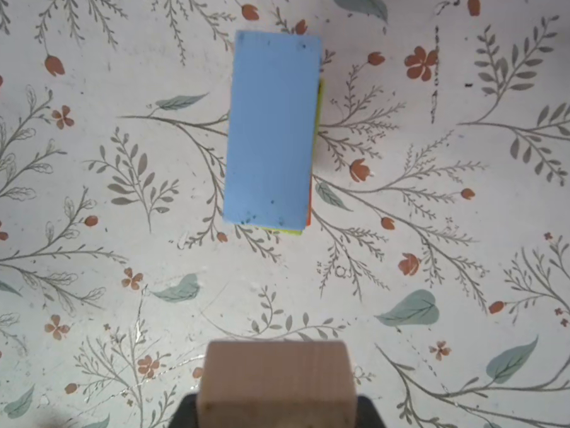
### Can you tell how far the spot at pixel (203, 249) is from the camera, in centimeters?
24.1

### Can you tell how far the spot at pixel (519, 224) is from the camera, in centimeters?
23.0

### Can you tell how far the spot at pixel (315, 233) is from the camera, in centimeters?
23.6

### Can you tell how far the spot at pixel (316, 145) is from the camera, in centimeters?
22.8

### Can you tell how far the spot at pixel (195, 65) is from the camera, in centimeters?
22.3

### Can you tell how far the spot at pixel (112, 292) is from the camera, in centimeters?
24.9

